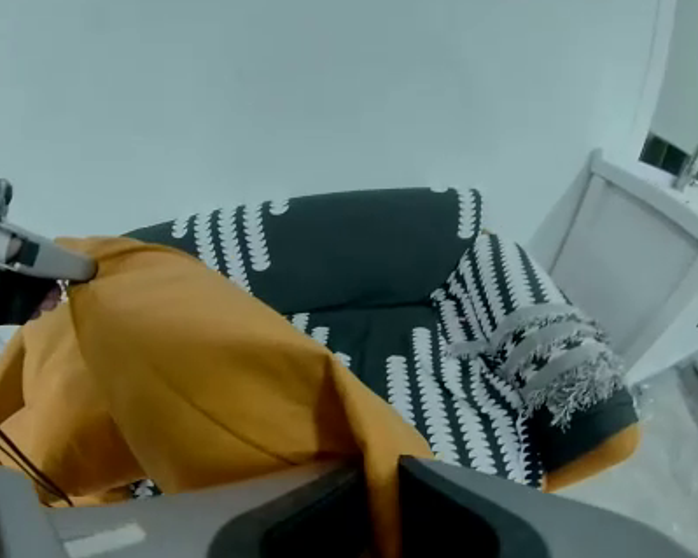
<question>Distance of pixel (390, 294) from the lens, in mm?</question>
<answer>735</answer>
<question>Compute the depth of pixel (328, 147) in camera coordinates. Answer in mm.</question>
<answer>630</answer>
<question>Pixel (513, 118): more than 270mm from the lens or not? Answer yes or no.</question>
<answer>Yes.</answer>
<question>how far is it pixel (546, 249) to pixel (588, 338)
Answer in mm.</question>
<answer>589</answer>
